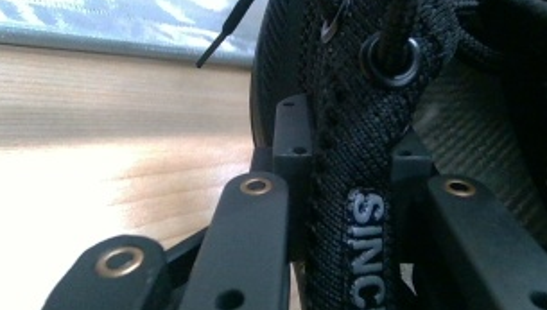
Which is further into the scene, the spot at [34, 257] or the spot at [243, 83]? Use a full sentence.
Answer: Of the spot at [34, 257] and the spot at [243, 83], the one sitting further away is the spot at [243, 83].
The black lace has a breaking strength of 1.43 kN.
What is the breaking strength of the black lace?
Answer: 1.43 kN
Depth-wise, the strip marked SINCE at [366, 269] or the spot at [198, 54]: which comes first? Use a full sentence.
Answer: The strip marked SINCE at [366, 269] and the spot at [198, 54] differ in depth, and the closer of them is the strip marked SINCE at [366, 269].
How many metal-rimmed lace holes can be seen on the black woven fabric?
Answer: There is one metal-rimmed lace hole.
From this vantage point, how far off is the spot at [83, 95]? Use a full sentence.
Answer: The camera sees the spot at [83, 95] at a depth of 0.187 m.
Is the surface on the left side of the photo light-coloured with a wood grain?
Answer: Yes, it is.
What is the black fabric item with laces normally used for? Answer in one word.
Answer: Walking
